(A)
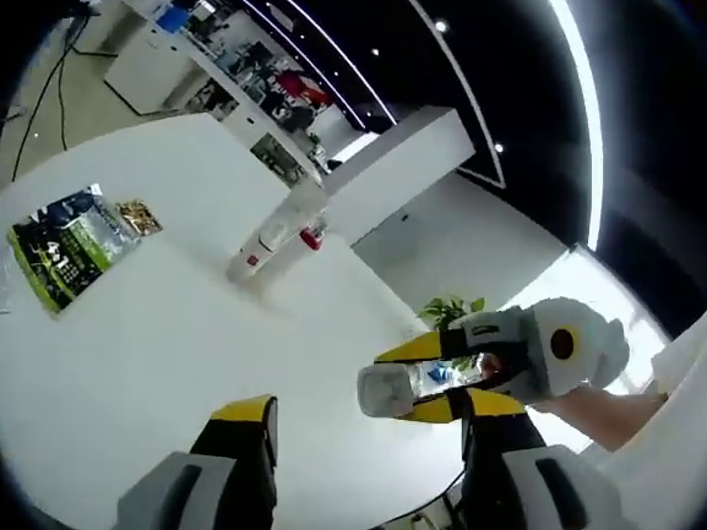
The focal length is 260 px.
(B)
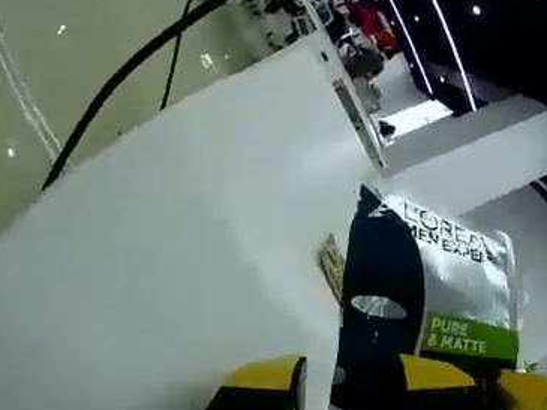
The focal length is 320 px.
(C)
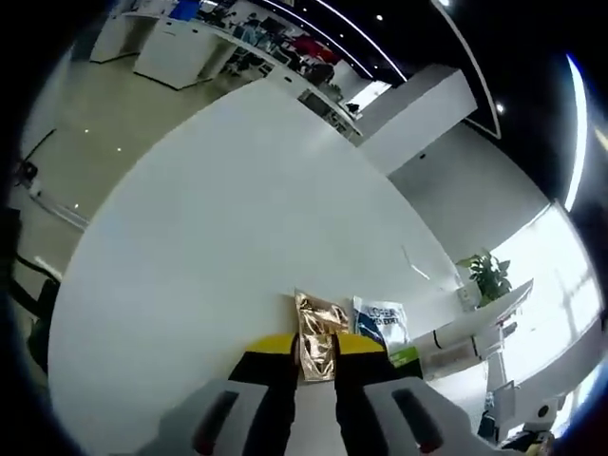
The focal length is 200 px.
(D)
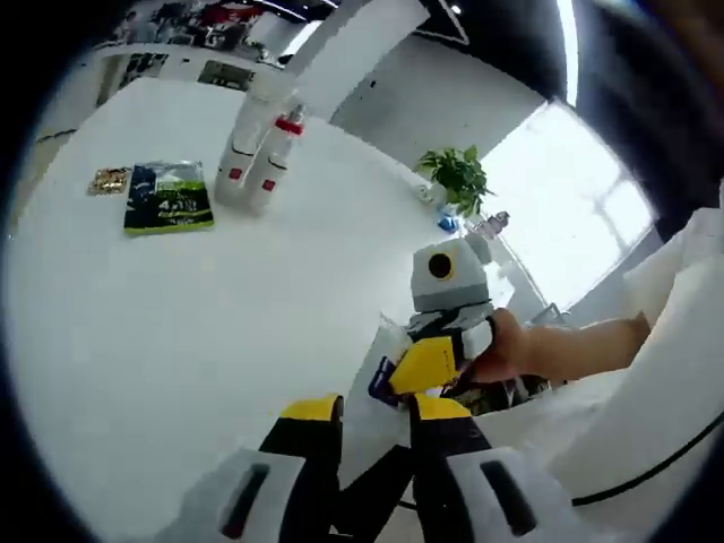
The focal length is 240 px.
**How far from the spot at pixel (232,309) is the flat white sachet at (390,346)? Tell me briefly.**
About 0.5 feet, straight-line.

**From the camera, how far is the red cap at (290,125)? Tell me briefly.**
Looks like 0.8 feet.

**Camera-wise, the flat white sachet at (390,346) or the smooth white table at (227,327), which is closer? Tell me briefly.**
The closer one is the flat white sachet.

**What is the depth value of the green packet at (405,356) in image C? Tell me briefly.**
The depth is 0.6 feet.

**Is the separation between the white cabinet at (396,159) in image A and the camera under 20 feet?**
yep

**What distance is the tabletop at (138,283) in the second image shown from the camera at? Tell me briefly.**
Somewhere near 0.3 feet.

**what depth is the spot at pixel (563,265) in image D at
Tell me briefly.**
Looks like 6.0 feet.

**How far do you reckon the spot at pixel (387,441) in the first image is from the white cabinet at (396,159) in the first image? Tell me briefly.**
Approximately 9.2 feet.

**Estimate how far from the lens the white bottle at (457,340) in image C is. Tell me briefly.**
Depth: 0.6 feet.

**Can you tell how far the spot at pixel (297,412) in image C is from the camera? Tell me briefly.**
Estimated at 0.3 feet.

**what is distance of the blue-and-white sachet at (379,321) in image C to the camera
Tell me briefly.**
Looks like 0.6 feet.

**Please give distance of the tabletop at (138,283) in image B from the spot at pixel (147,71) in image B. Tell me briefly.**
Just about 5.1 feet.

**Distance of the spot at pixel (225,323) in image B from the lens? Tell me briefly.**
0.4 feet from the camera.

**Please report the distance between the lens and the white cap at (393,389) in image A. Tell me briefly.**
0.5 feet, roughly.

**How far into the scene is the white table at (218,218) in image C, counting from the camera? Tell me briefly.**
Maybe 0.4 feet.

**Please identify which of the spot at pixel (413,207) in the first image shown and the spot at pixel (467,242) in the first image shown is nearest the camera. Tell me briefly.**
Looks like the spot at pixel (467,242) in the first image shown.

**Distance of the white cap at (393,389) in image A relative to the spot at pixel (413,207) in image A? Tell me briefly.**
12.9 feet

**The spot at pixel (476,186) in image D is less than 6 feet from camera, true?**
yep

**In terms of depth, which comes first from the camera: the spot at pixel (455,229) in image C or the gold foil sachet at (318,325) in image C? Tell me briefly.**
That's the gold foil sachet at (318,325) in image C.

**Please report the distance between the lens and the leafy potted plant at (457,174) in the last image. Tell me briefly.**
About 3.1 feet from the camera.

